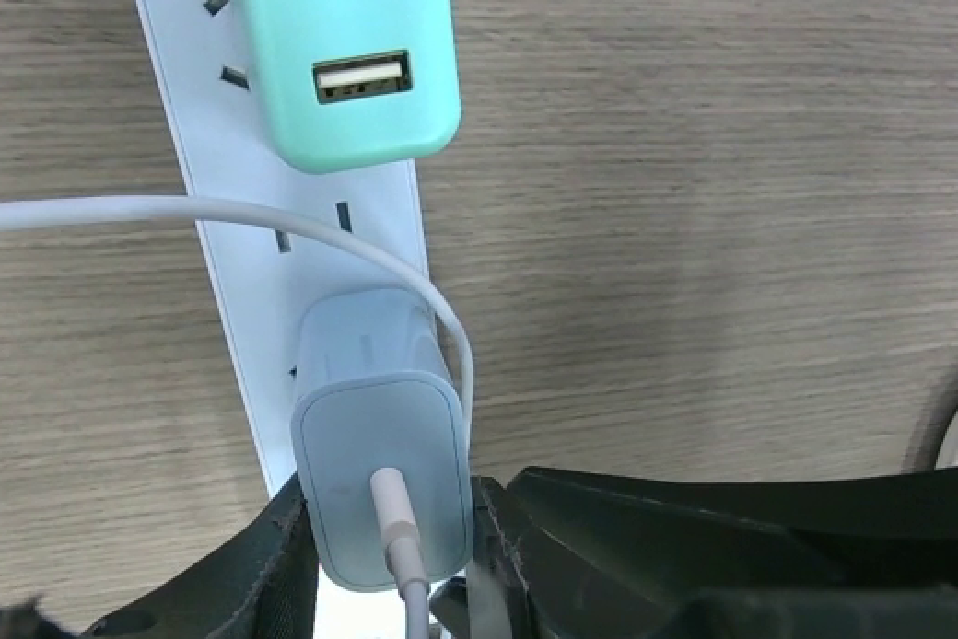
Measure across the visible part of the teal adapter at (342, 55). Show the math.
Actual size ≈ 2.9 cm
Edges: (251, 65), (454, 44)
Size in pixels = √((454 - 251)² + (65 - 44)²) = 204 px
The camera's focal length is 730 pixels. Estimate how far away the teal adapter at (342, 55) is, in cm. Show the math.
Distance = focal length · actual size / size in pixels = 730 · 2.9 / 204 = 10.4 cm
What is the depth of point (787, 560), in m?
0.145
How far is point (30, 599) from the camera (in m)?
0.189
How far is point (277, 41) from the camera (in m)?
0.092
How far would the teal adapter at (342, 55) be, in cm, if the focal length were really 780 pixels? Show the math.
Distance = focal length · actual size / size in pixels = 780 · 2.9 / 204 = 11.1 cm
